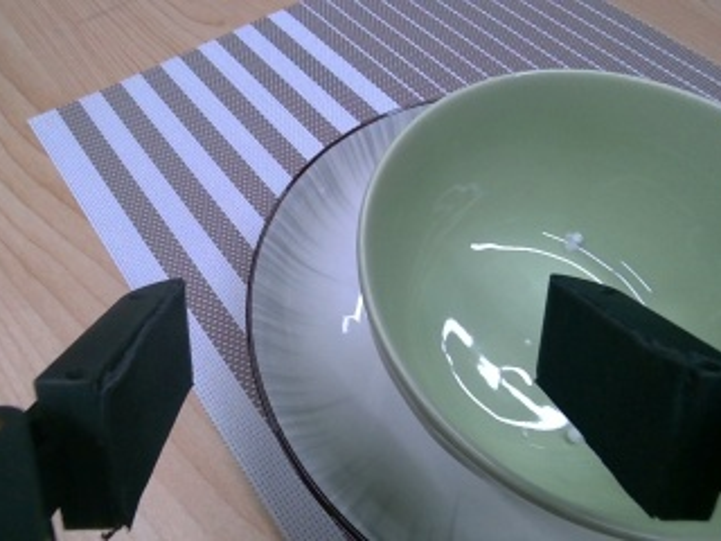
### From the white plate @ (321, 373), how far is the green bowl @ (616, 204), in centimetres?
Somewhere around 11.7 centimetres.

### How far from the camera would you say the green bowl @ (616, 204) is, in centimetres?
Estimated at 17.5 centimetres.

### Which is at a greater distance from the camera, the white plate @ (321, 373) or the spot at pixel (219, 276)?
The spot at pixel (219, 276), I'd say.

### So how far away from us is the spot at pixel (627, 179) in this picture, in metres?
It's roughly 0.169 metres from the lens.

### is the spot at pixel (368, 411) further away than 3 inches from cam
Yes.

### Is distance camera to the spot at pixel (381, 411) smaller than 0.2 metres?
Yes.

